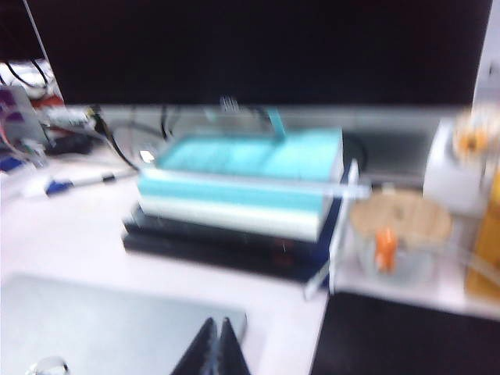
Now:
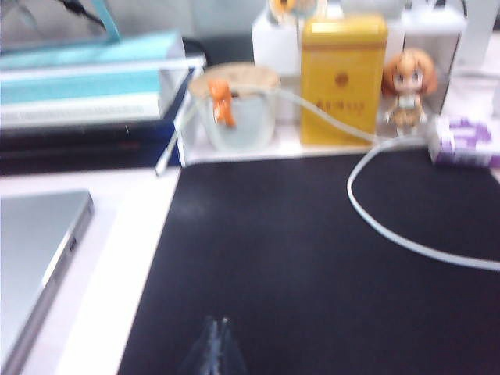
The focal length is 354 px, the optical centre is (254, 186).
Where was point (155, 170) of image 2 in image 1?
[303, 291]
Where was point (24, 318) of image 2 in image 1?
out of view
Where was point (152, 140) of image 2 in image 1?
[305, 261]
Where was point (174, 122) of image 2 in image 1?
[329, 248]
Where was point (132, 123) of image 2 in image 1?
[289, 240]
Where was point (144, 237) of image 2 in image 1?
out of view
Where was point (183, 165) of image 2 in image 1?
[332, 291]
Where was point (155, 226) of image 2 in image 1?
[302, 371]
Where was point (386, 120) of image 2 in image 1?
out of view
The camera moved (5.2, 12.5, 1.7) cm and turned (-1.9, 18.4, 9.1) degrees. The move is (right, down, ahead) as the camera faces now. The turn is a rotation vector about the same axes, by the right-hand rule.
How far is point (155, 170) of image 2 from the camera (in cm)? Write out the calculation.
Same point in image 1: (303, 291)
Lens distortion: small
With the camera's turn undone = (303, 291) rotated by (1.9, -18.4, -9.1) degrees = (204, 278)
Disparity in y = 278 - 170 = 108 px
Pixels from centre = 278 - 186 = 92 px
Depth = (focal length × move down - pixels from centre × move ahead) / disparity = (354 × 12.5 - 92 × 1.7) / 108 = (4425 - 156.4) / 108 = 4268.6 / 108 = 39.5 cm
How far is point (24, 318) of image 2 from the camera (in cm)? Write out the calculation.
Same point in image 1: out of view, so can't triangulate
Depth ≈ 23.3 cm
